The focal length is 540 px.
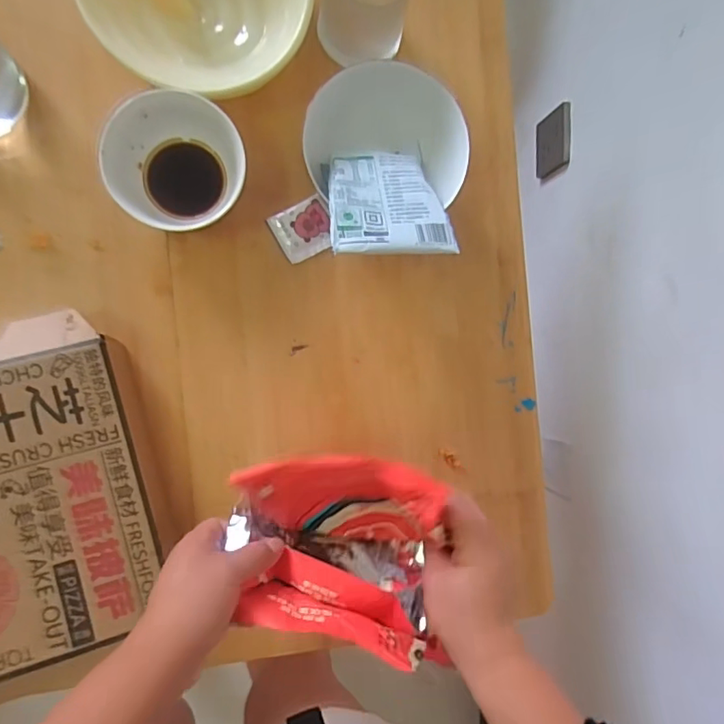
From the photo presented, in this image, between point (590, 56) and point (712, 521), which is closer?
point (712, 521)

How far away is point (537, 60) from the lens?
2.733ft

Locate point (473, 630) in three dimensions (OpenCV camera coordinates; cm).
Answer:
(7.4, 17.8, 35.4)

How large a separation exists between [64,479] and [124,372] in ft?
0.335

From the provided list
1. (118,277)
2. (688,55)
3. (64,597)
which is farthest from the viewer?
(688,55)

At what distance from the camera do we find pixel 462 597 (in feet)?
1.199

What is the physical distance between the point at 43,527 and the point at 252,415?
188mm

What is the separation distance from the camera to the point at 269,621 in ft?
1.181

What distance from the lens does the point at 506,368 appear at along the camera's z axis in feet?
1.736

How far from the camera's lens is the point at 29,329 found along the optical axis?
435 millimetres

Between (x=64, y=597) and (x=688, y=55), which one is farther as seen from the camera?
(x=688, y=55)

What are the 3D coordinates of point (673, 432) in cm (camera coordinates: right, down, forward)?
(32.6, 7.4, 56.1)

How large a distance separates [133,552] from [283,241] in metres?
0.298

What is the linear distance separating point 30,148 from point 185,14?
0.178 metres

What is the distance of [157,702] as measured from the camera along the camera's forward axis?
0.295 m

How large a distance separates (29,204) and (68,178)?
0.039m

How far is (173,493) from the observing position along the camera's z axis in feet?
1.604

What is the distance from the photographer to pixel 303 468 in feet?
1.216

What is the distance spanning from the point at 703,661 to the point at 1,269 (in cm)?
76.5

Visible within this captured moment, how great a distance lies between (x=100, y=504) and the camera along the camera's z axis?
437 millimetres

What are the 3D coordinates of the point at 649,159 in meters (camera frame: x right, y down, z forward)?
(0.314, -0.222, 0.585)

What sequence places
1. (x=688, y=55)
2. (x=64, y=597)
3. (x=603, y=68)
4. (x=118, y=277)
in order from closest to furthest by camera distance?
(x=64, y=597)
(x=118, y=277)
(x=688, y=55)
(x=603, y=68)

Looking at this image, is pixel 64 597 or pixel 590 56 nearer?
pixel 64 597
